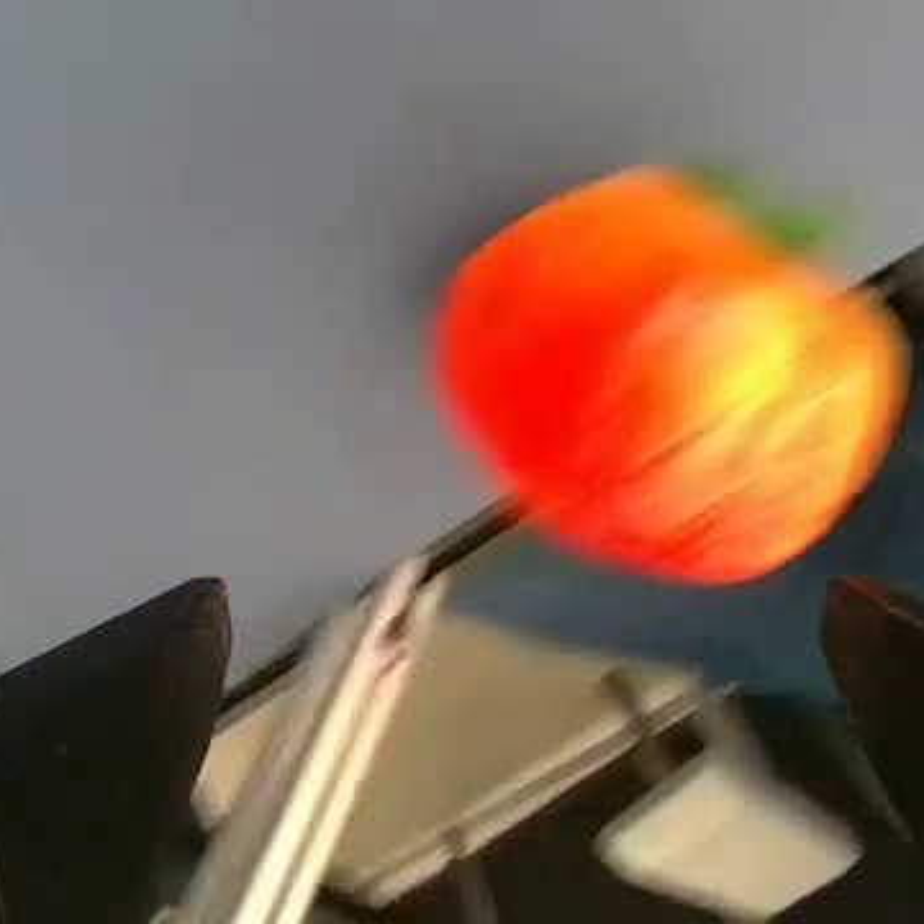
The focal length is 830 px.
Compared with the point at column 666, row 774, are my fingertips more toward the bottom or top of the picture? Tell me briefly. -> The fingertips are closer to the top edge than the point at column 666, row 774.
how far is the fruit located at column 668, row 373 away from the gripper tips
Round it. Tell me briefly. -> Straight-line range from the fingertips to the fruit located at column 668, row 373: 5 centimetres.
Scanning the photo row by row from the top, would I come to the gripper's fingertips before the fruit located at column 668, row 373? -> No.
